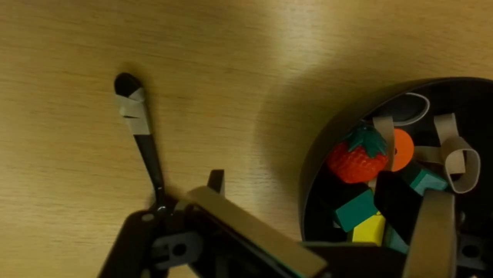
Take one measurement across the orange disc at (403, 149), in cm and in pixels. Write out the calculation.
Physical size: about 3.1 cm
Endpoints: (403, 168), (404, 131)
Size in pixels = sqrt((404 - 403)^2 + (168 - 131)^2) = 37 px
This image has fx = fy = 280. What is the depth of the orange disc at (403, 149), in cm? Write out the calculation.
Depth = focal length * physical size / size in pixels = 280 * 3.1 / 37 = 23.5 cm
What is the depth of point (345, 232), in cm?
24.7
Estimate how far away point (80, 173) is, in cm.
22.1
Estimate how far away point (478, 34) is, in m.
0.218
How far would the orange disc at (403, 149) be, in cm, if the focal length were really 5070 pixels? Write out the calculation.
Depth = focal length * physical size / size in pixels = 5070 * 3.1 / 37 = 424.8 cm
